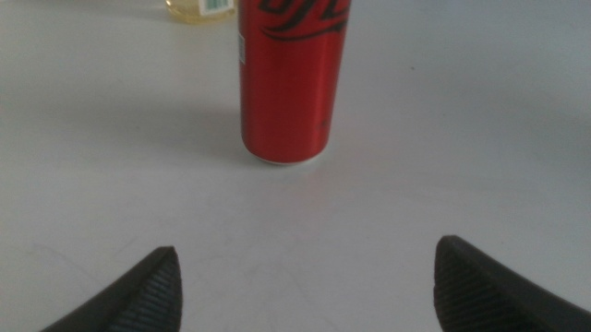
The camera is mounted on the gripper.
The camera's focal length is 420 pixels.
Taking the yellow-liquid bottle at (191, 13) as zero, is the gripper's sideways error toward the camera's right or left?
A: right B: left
A
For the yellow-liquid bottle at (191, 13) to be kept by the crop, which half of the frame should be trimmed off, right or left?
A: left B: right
B
